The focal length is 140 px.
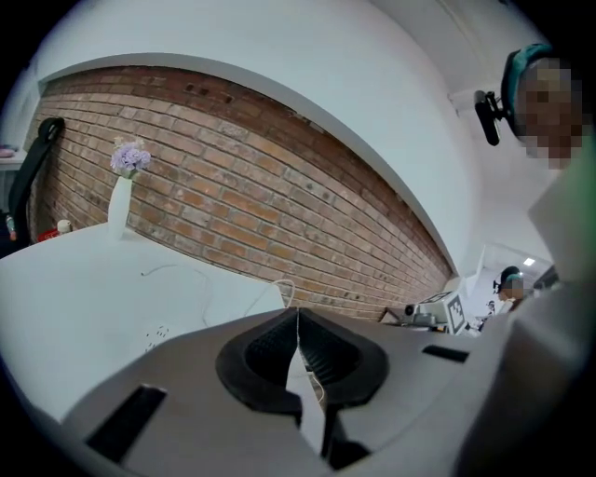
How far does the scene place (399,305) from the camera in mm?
1049

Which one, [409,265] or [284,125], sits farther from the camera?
[409,265]

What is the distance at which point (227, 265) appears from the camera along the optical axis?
54.5 centimetres

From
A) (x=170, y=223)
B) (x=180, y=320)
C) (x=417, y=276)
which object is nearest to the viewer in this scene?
(x=180, y=320)

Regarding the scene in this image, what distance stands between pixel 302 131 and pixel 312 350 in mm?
668

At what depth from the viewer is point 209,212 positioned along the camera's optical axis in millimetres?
479

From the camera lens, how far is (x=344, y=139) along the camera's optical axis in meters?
0.48

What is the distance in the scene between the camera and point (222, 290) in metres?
0.42

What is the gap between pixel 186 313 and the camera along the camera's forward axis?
0.27 metres

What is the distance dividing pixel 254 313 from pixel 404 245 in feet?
3.35

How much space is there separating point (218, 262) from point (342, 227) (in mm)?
576

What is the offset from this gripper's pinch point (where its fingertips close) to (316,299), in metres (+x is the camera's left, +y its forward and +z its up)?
(-0.091, 0.614, -0.275)

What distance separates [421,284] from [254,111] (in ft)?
6.08

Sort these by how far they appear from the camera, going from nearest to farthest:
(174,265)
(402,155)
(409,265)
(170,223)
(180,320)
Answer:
(180,320), (174,265), (170,223), (402,155), (409,265)

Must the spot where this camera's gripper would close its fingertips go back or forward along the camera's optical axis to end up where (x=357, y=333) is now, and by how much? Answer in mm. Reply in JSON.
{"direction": "back", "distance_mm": 43}

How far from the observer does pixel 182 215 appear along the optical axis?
449 millimetres

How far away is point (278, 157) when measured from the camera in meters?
0.50

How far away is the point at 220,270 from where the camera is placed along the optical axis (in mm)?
515

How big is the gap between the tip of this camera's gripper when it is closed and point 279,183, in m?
0.51

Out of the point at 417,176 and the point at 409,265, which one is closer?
the point at 417,176

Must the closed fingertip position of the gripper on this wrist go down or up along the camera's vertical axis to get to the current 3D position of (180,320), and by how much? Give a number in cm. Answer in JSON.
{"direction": "down", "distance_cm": 13.3}

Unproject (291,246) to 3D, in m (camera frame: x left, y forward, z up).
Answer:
(0.029, 0.607, -0.032)

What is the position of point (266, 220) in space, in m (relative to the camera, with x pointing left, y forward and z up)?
(0.123, 0.550, 0.075)

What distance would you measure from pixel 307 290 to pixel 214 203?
0.58 meters

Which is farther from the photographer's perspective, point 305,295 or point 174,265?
point 305,295

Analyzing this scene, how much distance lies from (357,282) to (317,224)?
17.93 inches

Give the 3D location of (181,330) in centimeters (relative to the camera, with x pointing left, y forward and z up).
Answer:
(25.1, 21.9, -19.7)
